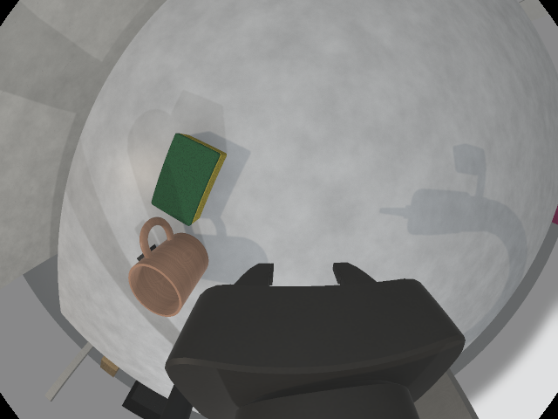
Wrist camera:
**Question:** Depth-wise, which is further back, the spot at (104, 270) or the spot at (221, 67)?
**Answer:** The spot at (104, 270).

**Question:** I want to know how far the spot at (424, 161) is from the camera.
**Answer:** 23.2 centimeters.

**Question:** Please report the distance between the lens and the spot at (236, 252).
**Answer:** 27.1 centimeters.

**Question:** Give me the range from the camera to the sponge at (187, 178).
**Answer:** 21.4 centimeters.

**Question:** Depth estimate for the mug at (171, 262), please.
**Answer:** 19.8 centimeters.

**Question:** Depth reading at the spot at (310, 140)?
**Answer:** 23.2 centimeters.

